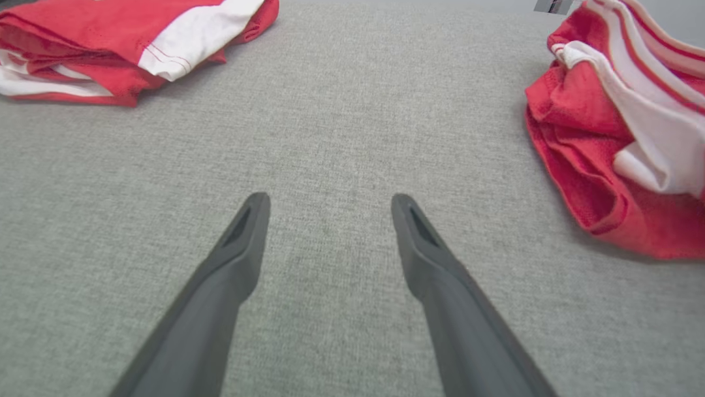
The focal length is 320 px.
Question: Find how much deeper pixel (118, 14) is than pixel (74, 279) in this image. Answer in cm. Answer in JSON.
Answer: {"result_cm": 6.5}

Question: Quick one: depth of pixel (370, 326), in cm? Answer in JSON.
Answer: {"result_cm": 12.4}

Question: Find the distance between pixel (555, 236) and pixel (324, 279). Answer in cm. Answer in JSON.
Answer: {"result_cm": 10.6}

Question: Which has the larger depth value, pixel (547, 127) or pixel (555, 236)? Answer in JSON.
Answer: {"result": "pixel (547, 127)"}

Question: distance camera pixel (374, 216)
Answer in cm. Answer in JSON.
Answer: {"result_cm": 15.1}

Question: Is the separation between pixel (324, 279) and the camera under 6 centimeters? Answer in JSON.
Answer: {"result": false}

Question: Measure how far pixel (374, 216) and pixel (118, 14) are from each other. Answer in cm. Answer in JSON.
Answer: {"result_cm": 21.4}

